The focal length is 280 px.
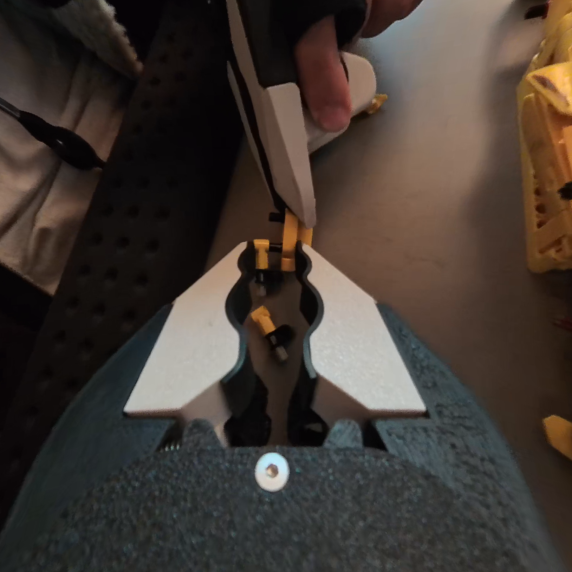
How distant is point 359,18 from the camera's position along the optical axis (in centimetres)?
10.6

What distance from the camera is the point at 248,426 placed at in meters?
0.14

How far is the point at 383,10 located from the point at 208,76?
119 mm

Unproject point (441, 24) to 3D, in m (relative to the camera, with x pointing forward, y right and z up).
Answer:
(0.172, 0.095, 0.162)

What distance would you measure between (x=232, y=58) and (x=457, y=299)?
16.2 cm

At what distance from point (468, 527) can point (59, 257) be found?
0.893 ft

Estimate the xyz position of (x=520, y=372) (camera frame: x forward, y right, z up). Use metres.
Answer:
(0.120, 0.095, -0.035)

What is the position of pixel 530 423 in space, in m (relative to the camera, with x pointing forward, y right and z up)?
(0.115, 0.094, -0.053)

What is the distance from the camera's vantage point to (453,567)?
4.2 cm

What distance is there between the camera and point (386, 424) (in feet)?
0.20

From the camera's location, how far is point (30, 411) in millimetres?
160

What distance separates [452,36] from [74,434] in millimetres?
256

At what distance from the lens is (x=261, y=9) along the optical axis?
96 mm

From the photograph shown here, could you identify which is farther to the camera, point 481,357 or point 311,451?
point 481,357

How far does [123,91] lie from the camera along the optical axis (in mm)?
228

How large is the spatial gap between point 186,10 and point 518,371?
0.33 metres

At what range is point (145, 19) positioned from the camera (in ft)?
0.72

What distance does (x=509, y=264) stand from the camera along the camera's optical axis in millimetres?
131

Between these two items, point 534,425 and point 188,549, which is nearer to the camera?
point 188,549

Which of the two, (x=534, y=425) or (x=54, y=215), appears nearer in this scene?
(x=534, y=425)

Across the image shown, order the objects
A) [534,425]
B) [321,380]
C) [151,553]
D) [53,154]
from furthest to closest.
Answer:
[53,154] → [534,425] → [321,380] → [151,553]

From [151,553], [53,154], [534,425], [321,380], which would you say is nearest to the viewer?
[151,553]

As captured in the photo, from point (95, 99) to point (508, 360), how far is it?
31.5 centimetres
